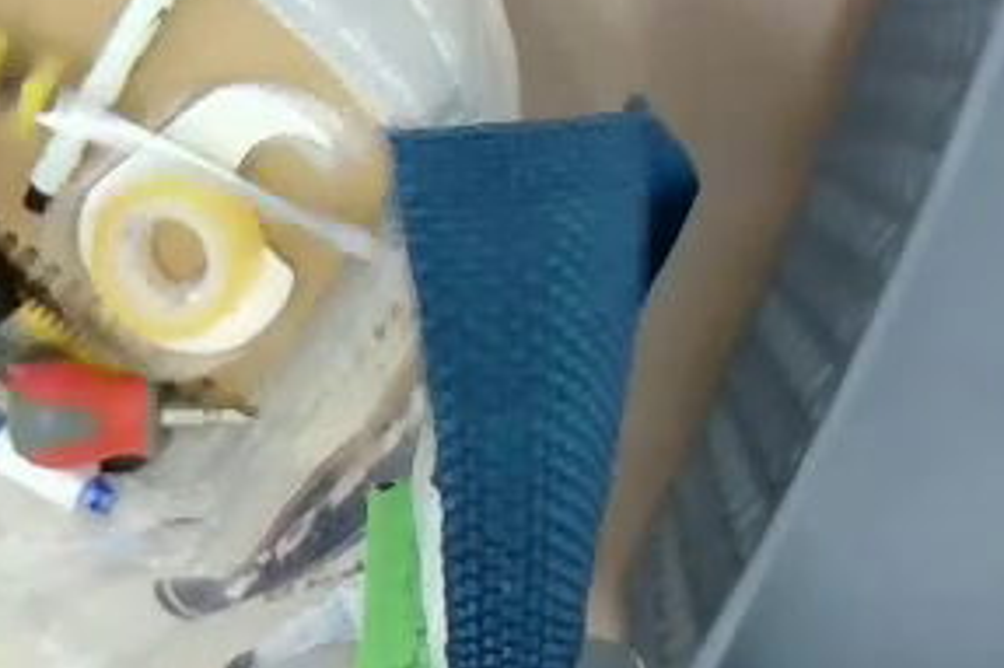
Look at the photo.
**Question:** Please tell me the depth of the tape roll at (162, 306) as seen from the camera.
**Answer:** 34.2 centimeters

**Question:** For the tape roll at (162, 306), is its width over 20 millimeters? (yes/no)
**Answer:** yes

